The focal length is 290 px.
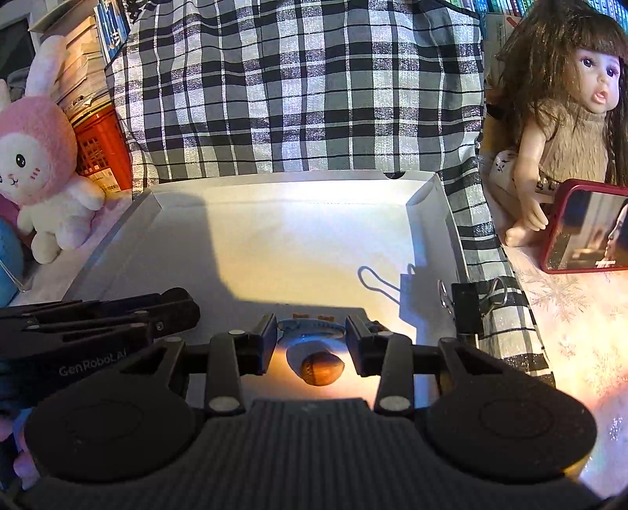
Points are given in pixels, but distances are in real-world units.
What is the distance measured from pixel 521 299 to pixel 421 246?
86mm

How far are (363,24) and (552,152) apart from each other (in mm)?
204

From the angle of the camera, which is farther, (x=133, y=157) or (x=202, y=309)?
(x=133, y=157)

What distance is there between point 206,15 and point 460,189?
0.301m

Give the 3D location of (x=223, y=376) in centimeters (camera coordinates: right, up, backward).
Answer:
(-2.2, -3.2, -6.7)

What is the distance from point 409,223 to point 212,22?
273 millimetres

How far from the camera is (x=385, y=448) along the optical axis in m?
0.042

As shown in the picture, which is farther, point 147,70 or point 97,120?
point 97,120

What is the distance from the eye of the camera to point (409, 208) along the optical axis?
242mm

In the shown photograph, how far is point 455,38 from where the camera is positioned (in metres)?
0.169

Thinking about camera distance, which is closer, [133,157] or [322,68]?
[322,68]

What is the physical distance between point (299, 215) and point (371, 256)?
0.077m

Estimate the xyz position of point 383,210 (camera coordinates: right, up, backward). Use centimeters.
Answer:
(6.2, 3.3, -24.4)

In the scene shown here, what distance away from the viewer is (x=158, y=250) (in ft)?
0.844

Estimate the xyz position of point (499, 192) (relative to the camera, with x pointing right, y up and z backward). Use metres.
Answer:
(0.174, 0.051, -0.224)

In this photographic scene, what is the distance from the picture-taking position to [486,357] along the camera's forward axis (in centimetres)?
7.0

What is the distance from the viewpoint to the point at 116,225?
0.832ft

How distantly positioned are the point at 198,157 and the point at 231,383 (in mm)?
274

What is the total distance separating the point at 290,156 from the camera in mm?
266

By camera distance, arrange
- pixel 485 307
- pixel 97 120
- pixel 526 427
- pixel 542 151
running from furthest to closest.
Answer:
1. pixel 97 120
2. pixel 542 151
3. pixel 485 307
4. pixel 526 427

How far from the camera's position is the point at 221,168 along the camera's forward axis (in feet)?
0.935

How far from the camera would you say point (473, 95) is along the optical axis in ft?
0.649

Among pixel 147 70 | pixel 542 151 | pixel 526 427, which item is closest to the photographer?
pixel 526 427
